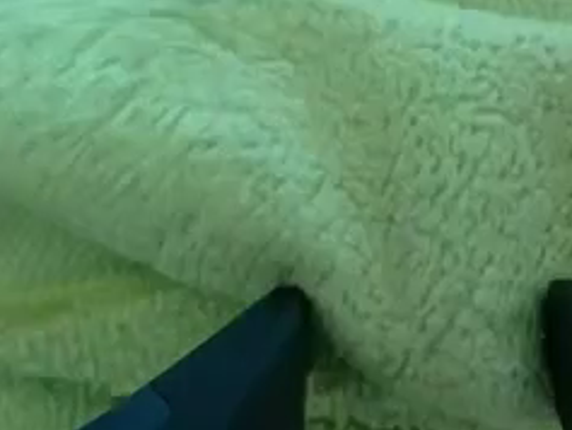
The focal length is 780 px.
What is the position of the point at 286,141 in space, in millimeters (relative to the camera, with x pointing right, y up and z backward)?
(0, 10, -106)

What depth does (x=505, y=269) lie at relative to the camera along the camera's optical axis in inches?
4.01

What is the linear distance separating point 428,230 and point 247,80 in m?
0.03

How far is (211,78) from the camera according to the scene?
109 millimetres

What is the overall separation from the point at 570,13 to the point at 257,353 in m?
0.08

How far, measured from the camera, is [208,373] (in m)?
0.08

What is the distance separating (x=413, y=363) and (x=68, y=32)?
0.07m

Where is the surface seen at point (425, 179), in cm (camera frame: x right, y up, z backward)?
(1.9, 0.5, -10.4)

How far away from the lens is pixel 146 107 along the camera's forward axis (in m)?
0.11

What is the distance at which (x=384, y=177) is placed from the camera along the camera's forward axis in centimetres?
10.5

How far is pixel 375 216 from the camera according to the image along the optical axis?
104 millimetres

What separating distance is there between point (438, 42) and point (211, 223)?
0.04 metres

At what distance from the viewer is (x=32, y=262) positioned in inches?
4.67

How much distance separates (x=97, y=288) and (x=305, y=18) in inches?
1.95

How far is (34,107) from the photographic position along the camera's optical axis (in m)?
0.11

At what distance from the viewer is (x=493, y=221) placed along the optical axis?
10.2 centimetres

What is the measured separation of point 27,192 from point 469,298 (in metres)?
0.06

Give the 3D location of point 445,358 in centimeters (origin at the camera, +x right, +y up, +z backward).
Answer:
(2.1, -1.9, -10.1)
